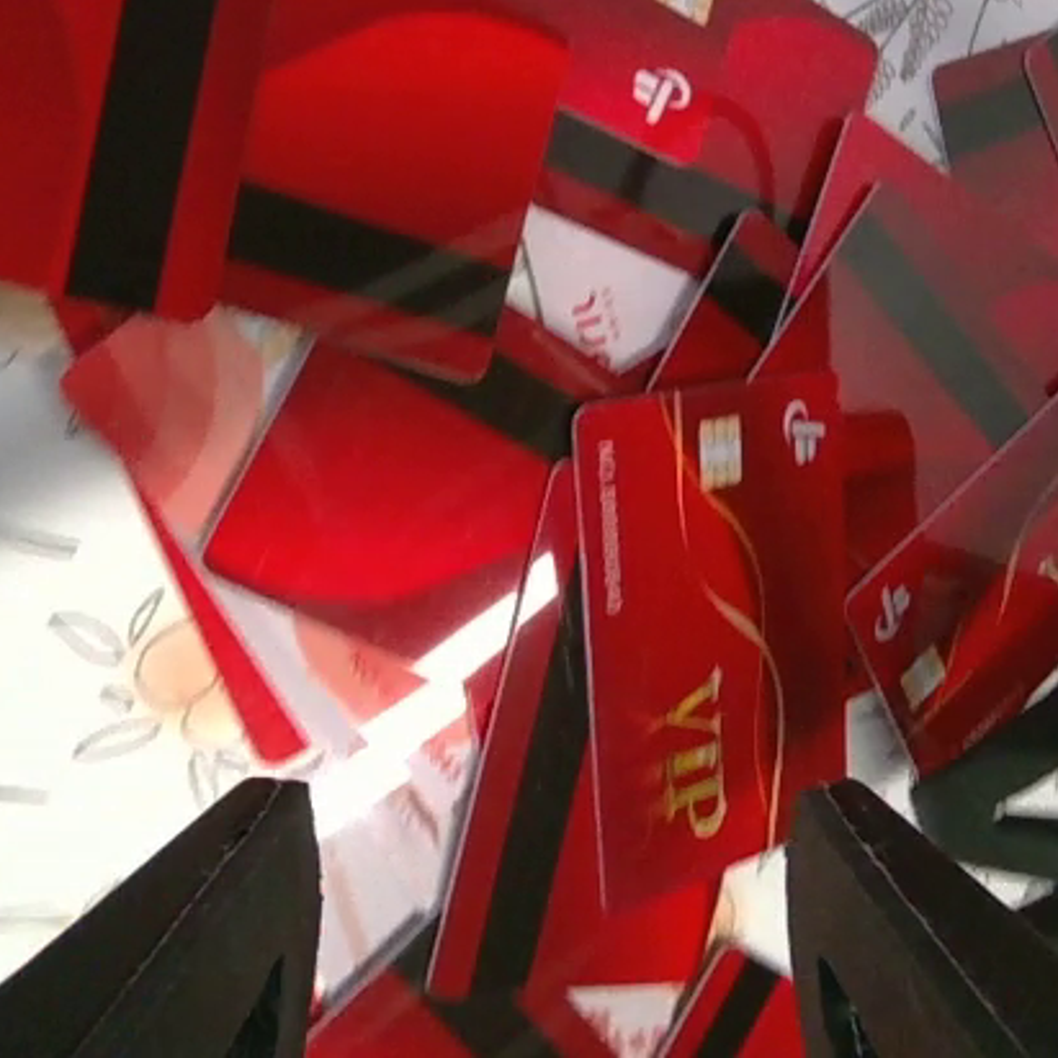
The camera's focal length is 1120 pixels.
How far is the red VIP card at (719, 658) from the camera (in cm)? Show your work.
Real size ≈ 8.5 cm
Opposite edges: (704, 389), (732, 864)
Size in the image = √((732 − 704)² + (864 − 389)²) = 476 px
Depth = focal length × real size ÷ size in the image = 1120 × 8.5 ÷ 476 = 20.0 cm
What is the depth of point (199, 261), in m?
0.146
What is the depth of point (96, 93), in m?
0.138
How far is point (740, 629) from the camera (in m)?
0.191
